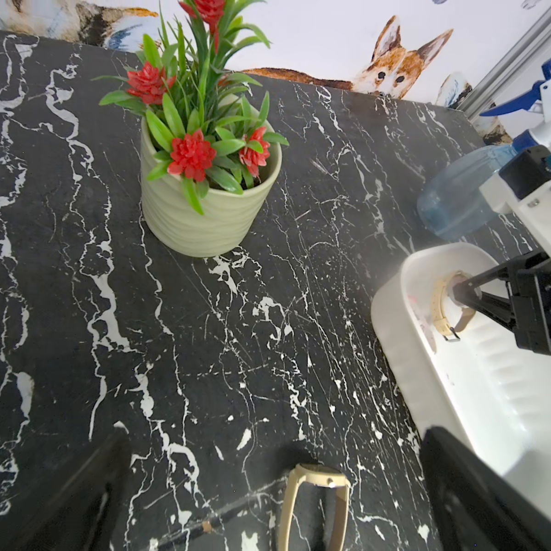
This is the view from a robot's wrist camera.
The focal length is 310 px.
Is the separation between the beige watch seen at (438, 309) and the tool tip below 27 inches? Answer yes or no.
=> yes
